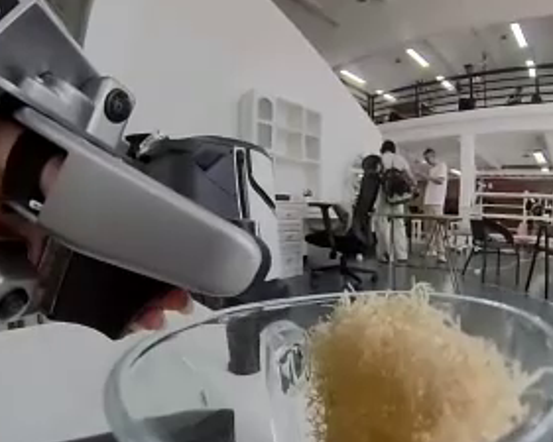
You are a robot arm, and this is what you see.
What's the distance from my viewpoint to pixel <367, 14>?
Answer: 644.8 cm
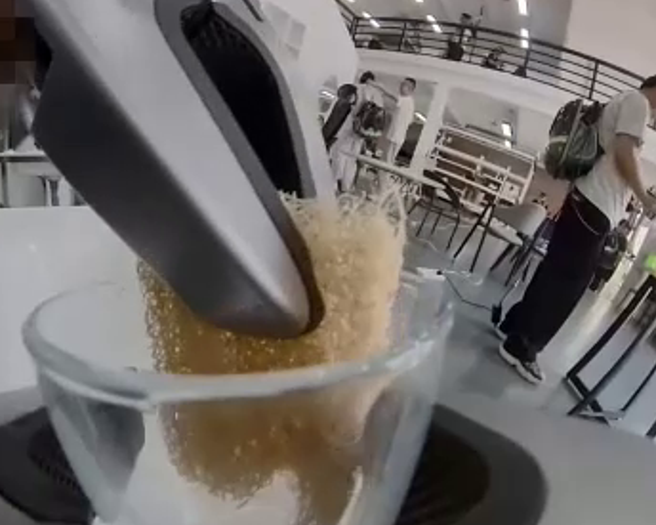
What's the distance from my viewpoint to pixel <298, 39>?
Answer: 277.2 cm
